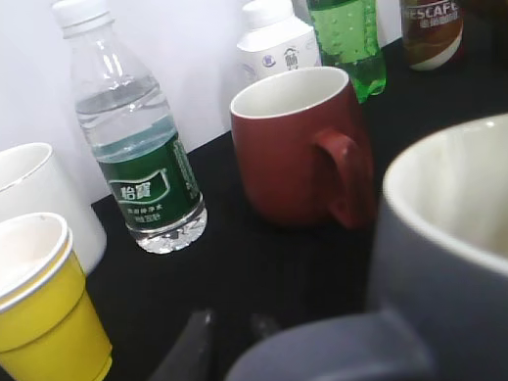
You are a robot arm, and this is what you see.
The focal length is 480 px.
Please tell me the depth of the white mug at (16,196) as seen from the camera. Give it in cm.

approximately 30.1 cm

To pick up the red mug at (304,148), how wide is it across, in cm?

approximately 8.1 cm

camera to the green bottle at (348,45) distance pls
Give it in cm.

approximately 43.8 cm

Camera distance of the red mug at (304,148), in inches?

approximately 10.9 in

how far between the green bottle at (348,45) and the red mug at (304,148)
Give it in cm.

approximately 20.9 cm

